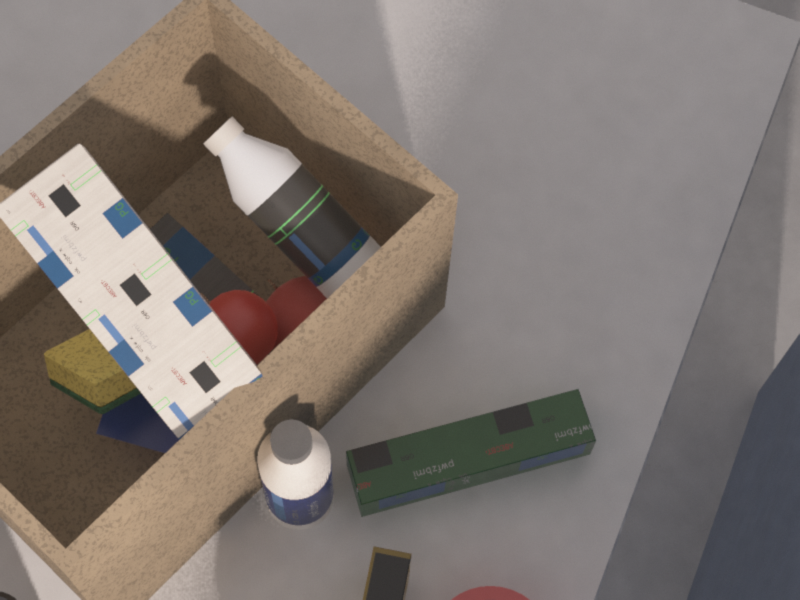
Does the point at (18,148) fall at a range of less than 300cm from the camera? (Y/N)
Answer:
Y.
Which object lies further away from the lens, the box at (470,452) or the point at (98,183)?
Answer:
box at (470,452)
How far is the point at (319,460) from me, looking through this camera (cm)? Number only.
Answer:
117.4
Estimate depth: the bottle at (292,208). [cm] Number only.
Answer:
119.1
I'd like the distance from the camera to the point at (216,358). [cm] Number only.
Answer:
109.1
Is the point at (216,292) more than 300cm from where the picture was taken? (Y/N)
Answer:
N.
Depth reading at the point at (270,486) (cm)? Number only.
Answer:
118.2
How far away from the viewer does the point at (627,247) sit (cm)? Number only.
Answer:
137.9
